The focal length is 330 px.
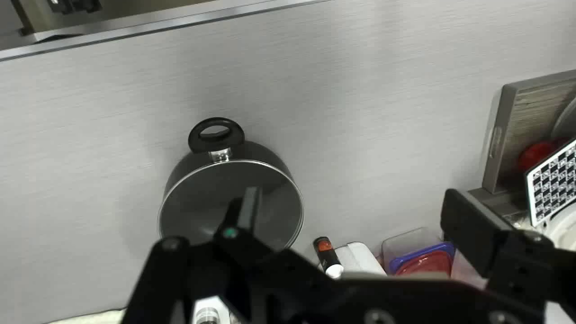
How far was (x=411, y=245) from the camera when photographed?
839mm

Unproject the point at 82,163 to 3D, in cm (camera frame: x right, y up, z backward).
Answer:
(-35.9, 0.0, -57.1)

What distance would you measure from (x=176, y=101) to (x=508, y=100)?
0.667 m

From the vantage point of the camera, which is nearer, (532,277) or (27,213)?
(532,277)

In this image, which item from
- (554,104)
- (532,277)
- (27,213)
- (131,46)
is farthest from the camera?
(554,104)

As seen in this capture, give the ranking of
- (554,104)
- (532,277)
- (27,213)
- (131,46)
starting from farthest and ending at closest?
(554,104) → (27,213) → (131,46) → (532,277)

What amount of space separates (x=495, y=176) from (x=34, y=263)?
101.8 centimetres

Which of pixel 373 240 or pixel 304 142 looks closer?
pixel 304 142

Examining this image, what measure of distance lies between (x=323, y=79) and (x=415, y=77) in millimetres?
183

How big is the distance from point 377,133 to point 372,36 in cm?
19.0

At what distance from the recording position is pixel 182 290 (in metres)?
0.089

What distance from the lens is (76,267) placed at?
2.228 feet

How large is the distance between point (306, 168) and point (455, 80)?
34.0cm

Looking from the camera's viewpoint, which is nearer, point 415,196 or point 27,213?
point 27,213

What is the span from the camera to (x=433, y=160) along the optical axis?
29.01 inches

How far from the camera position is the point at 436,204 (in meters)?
0.812

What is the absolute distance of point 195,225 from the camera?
0.663m

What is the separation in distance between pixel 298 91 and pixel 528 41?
46.4 cm

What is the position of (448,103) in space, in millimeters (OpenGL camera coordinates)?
(322, 122, -671)

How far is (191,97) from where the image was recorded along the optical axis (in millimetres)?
555

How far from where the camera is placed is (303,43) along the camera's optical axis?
551 millimetres

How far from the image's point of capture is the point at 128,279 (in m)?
0.725

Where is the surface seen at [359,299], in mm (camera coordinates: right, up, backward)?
(16, -32, -78)
